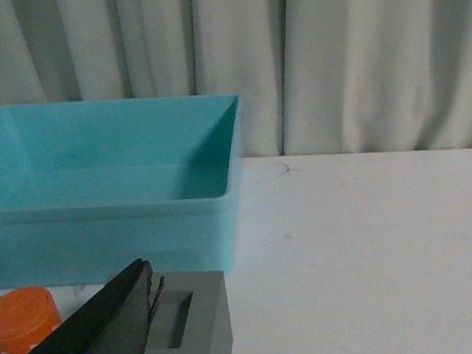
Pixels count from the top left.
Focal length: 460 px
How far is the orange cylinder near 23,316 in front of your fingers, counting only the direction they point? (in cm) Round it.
Something like 14 centimeters.
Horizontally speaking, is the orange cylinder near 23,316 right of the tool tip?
No
